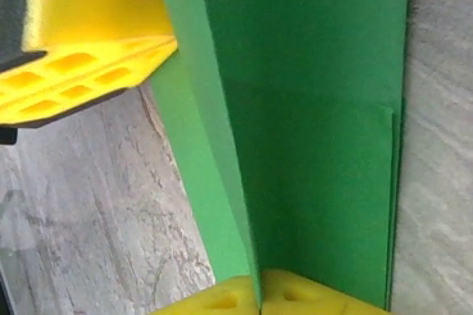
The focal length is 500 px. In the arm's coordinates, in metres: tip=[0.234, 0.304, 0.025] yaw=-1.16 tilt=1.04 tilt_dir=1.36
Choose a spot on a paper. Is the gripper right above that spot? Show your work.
Paper: pixel (305, 31)
Going straight down, the gripper lands at: (302, 288)
Offset right in the image ~ 0.017 m
Offset up in the image ~ 0.046 m
Image right, in the arm's axes = (cos(yaw), sin(yaw)) = (cos(-1.16), sin(-1.16)) = (0.399, -0.917)
Image up, in the arm's axes = (-sin(yaw), cos(yaw)) = (0.917, 0.399)
Move = offset right * image right + offset up * image up = 0.017 * (0.399, -0.917) + 0.046 * (0.917, 0.399) = (0.049, 0.003) m
Goal = tip + move = (0.234, 0.304) + (0.049, 0.003) = (0.283, 0.307) m
Distance to move = sqrt(0.049**2 + 0.003**2) = 0.049 m
Lined up (within 0.02 m)? 0.049 >= 0.02, so no
